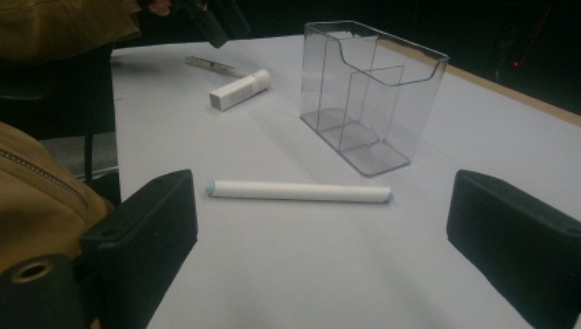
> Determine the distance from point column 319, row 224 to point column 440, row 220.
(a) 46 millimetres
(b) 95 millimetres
(b) 95 millimetres
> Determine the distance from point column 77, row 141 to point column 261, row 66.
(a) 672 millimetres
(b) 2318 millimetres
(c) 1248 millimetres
(c) 1248 millimetres
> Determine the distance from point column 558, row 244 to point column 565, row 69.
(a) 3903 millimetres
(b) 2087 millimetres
(b) 2087 millimetres
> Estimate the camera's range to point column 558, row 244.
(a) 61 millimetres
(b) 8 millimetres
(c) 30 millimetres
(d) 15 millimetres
(a) 61 millimetres
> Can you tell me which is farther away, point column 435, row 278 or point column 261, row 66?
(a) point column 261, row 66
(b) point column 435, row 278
(a) point column 261, row 66
